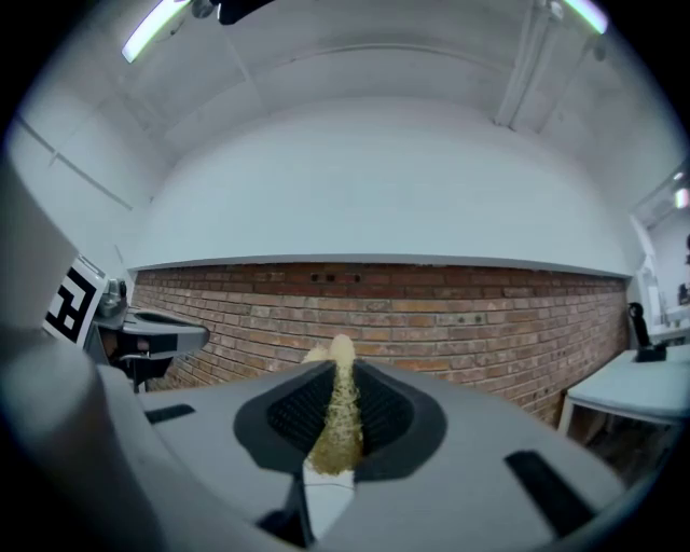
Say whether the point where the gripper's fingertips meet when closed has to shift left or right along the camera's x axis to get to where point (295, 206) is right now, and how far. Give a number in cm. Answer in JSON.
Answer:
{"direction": "left", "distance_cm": 22.3}

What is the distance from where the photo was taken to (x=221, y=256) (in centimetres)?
67.5

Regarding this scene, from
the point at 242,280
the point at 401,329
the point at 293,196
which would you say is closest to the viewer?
the point at 401,329

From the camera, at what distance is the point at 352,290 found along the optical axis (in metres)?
0.689

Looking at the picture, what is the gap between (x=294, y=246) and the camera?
24.65 inches

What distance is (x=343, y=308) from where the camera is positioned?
0.672m

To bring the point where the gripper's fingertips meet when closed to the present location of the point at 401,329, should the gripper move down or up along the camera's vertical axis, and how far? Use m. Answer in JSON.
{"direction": "down", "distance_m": 0.149}

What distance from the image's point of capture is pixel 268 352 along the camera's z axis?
655mm

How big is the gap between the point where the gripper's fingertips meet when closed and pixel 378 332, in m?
0.561

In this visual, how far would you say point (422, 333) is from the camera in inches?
23.72

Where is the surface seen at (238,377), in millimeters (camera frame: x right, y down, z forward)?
(-521, 479, 632)

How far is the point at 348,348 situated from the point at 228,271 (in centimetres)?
96.9

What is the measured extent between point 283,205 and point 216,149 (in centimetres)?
135.0

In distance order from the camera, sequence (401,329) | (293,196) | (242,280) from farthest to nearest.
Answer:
1. (242,280)
2. (293,196)
3. (401,329)

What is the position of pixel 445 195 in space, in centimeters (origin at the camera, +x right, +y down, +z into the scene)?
(43.6, -36.7, 60.9)

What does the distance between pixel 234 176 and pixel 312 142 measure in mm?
553

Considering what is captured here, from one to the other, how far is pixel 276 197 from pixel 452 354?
105.9 centimetres

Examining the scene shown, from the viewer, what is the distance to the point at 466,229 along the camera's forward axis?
556 millimetres

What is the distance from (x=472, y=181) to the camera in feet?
2.025

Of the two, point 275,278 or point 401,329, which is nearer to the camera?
point 401,329

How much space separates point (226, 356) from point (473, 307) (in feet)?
3.895

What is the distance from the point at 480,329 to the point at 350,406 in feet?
2.460

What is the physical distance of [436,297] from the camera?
634mm

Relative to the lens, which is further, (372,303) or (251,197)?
(251,197)

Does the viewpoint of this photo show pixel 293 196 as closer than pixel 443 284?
No

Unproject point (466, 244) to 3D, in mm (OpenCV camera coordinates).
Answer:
(460, -133, 540)

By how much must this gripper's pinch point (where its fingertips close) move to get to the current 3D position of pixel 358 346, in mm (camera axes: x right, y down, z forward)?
(53, 217, 514)
